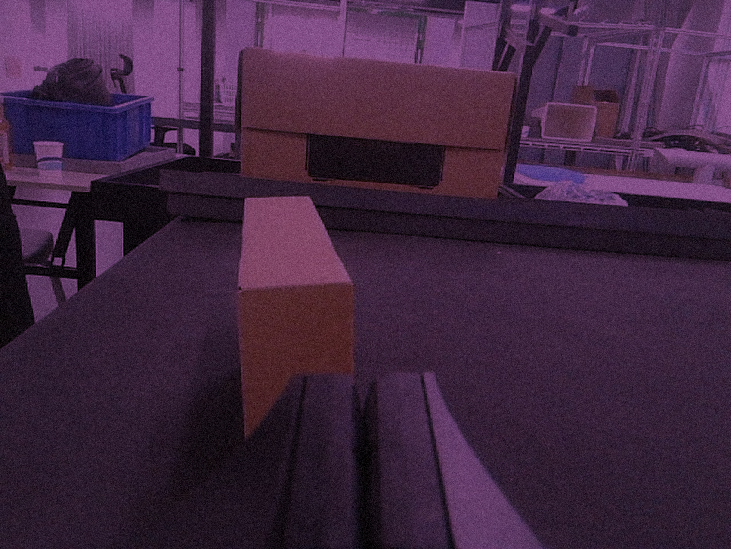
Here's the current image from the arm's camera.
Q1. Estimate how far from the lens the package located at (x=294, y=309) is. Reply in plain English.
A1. It's about 0.264 m away.

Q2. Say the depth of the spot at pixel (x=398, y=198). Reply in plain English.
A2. About 0.990 m from the camera.

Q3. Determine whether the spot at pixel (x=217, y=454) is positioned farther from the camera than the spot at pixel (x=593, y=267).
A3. no

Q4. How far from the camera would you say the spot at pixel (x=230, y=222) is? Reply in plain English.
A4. I'd estimate 0.997 m.

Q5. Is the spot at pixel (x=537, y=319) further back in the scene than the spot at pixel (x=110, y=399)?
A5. yes

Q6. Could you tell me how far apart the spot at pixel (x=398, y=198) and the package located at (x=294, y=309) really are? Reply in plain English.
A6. Roughly 0.743 m in a straight line.

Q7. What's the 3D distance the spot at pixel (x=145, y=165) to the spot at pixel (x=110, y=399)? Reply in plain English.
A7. approx 1.483 m

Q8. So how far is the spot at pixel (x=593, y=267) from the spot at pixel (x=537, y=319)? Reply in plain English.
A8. Looks like 0.302 m.

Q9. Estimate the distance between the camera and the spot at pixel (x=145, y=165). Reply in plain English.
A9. The spot at pixel (x=145, y=165) sits about 1.785 m away.

